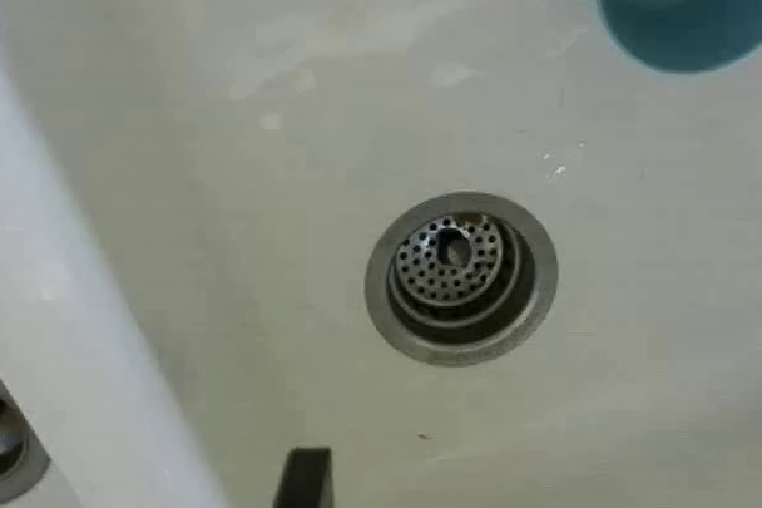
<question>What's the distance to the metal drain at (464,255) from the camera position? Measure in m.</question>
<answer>0.535 m</answer>
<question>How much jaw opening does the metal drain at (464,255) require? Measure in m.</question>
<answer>0.114 m</answer>
